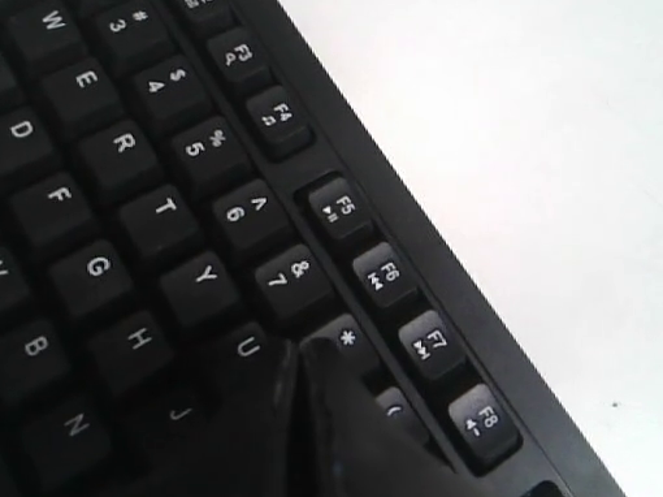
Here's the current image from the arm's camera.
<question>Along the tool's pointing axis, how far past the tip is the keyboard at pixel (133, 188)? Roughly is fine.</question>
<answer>44 millimeters</answer>
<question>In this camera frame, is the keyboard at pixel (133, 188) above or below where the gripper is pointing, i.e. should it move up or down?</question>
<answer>up</answer>
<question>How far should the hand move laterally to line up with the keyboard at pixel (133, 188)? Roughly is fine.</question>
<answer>38 millimeters to the left</answer>
